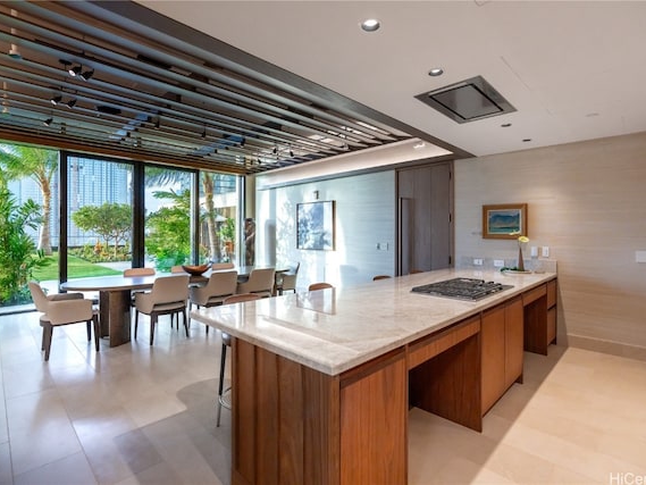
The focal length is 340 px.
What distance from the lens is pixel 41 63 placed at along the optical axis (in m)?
3.02

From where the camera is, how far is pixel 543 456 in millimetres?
2009

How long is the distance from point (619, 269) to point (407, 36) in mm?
3546

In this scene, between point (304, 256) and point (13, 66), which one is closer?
point (13, 66)

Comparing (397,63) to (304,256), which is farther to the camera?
(304,256)

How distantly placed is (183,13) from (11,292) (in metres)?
6.36

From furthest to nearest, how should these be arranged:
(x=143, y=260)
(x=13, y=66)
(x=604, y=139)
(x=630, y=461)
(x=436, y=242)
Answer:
(x=143, y=260)
(x=436, y=242)
(x=604, y=139)
(x=13, y=66)
(x=630, y=461)

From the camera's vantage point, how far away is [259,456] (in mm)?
1662

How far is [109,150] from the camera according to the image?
5896 millimetres

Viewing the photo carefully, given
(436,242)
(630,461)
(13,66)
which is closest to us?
(630,461)

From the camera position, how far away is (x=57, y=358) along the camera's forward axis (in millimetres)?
3772

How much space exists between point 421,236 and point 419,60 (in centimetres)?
339

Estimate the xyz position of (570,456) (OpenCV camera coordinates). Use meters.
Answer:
(1.53, 1.32, 2.00)

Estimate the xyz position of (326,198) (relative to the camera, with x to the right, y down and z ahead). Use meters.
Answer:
(0.08, -0.87, 6.59)

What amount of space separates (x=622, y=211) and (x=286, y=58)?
3.83 meters

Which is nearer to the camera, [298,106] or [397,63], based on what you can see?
[397,63]

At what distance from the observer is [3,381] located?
322 centimetres

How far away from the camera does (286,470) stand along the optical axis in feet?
4.89

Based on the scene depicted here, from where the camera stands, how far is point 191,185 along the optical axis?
23.9ft

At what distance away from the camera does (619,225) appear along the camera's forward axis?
11.5ft

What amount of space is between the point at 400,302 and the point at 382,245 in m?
3.46

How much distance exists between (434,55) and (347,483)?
2.34m

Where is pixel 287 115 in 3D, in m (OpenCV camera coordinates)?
(-0.40, -1.49, 3.95)
